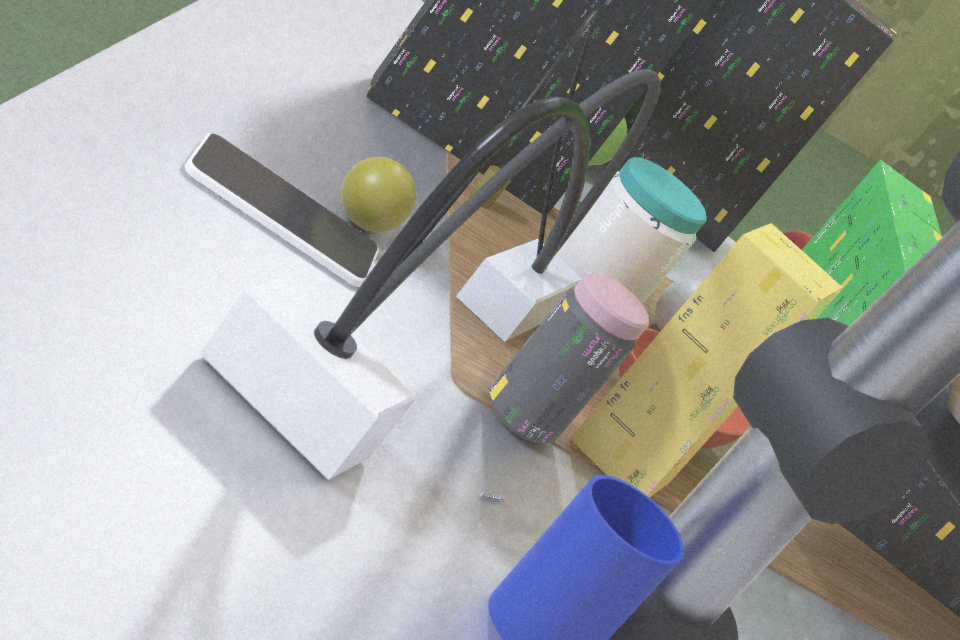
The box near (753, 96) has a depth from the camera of 1.8 m.
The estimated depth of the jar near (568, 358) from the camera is 1.3 m.
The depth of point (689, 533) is 1.1 m.
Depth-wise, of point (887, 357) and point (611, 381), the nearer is point (887, 357).
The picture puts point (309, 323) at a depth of 1.1 m.
